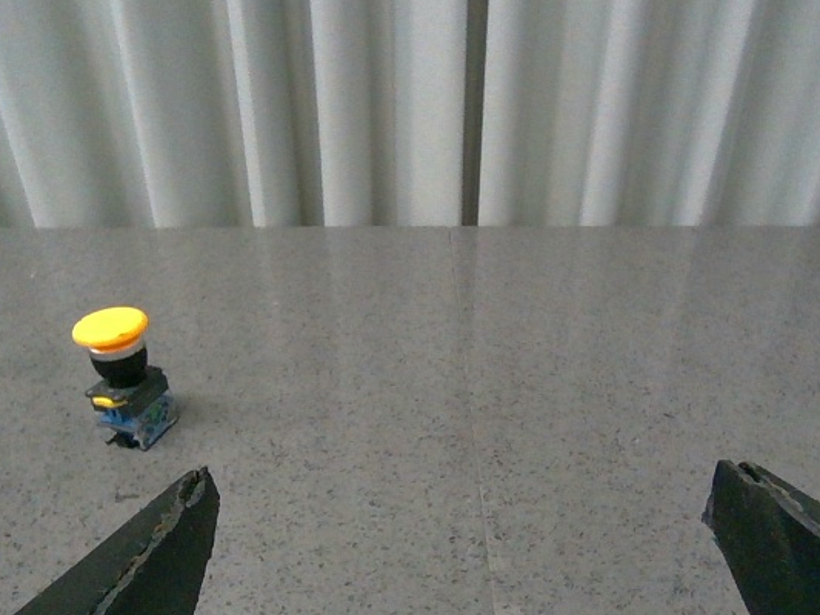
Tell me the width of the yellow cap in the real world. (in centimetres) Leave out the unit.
3.7

